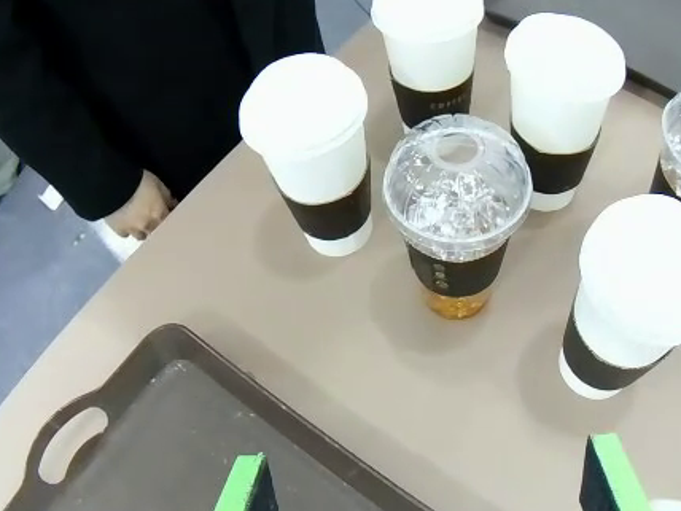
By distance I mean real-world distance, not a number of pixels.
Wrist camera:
Going straight from the spot at pixel <196, 276> to the spot at pixel <256, 276> covers 0.060 m.
The spot at pixel <476, 483> lies at roughly 0.393 m from the camera.
Of the spot at pixel <242, 148> and the spot at pixel <298, 101>, the shallower in depth is the spot at pixel <298, 101>.
The camera is separated from the spot at pixel <237, 323> by 0.491 m.
